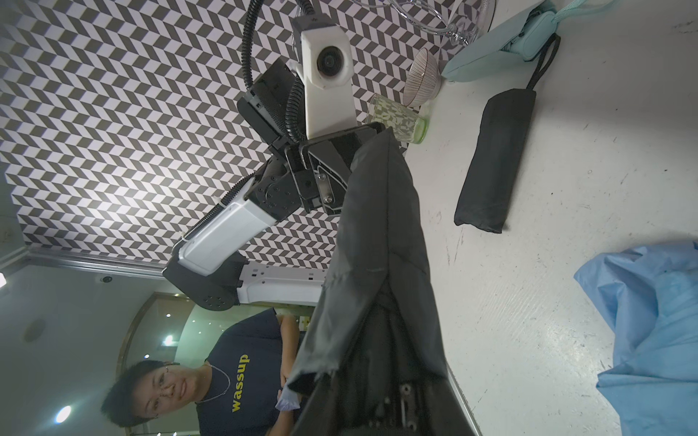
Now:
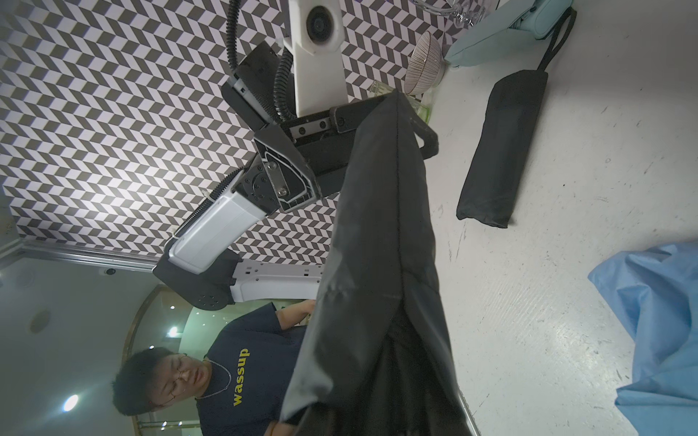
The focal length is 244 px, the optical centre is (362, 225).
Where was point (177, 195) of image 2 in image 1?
[182, 203]
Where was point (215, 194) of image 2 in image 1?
[225, 201]
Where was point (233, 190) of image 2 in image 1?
[246, 197]
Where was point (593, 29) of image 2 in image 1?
[574, 53]
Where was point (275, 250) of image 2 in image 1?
[277, 256]
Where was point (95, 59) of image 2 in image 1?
[107, 73]
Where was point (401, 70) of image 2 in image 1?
[400, 83]
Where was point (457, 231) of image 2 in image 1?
[455, 237]
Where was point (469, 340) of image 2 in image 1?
[468, 339]
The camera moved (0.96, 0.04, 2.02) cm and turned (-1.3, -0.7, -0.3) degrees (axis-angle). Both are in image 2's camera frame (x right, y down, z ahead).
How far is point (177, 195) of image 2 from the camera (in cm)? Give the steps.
Same point in image 1: (182, 203)
Lens distortion: small
Corrected for the turn = (182, 203) rotated by (1.3, 0.7, 0.3) degrees = (186, 197)
Shift in x = 186 − 177 = 9 px, too small to triangulate
Estimated depth ≈ 63.9 cm
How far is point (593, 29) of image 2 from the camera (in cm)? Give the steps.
Same point in image 1: (574, 53)
Lens distortion: small, but non-square pixels can throw off triangulation
Estimated depth ≈ 24.4 cm
